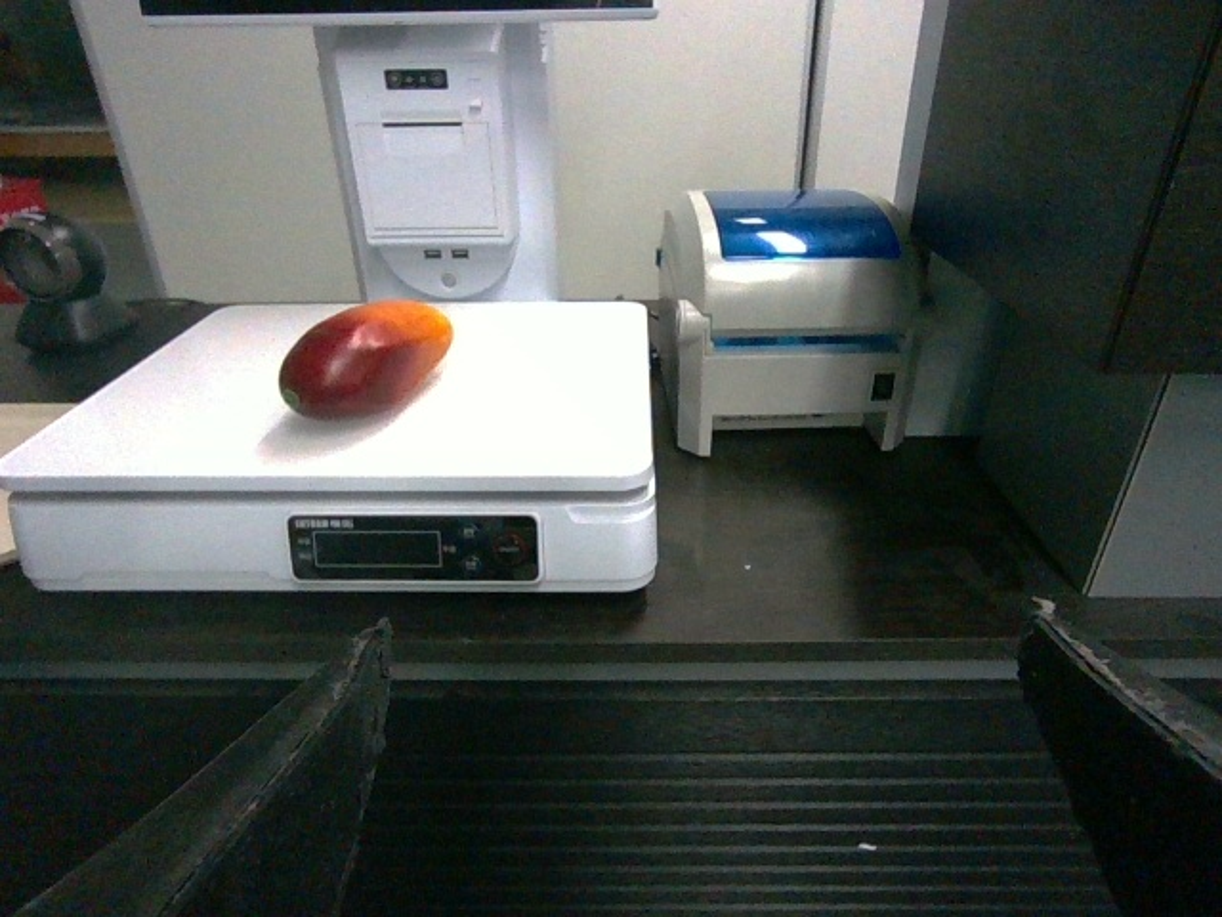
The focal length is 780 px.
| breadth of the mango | 64 millimeters |
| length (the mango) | 102 millimeters |
